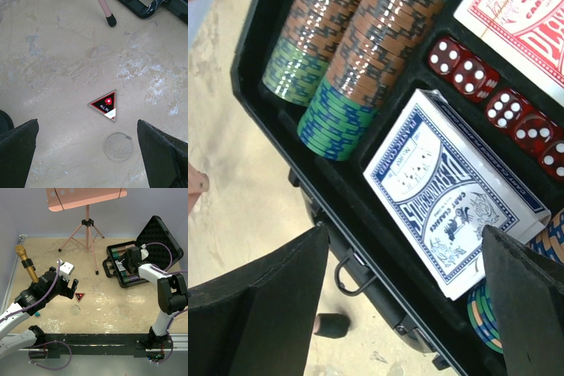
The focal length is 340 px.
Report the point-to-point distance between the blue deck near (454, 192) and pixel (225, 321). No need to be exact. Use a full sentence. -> As the crow flies, the blue deck near (454, 192) to pixel (225, 321) is 12 centimeters.
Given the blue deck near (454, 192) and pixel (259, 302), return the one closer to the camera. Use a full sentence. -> Comparing the blue deck near (454, 192) and pixel (259, 302), the smaller distance from the camera belongs to pixel (259, 302).
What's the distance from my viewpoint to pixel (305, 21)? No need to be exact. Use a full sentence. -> From the lens, pixel (305, 21) is about 20 centimeters away.
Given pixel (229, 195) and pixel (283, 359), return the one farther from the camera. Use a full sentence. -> Of pixel (229, 195) and pixel (283, 359), the more remote from the camera is pixel (229, 195).
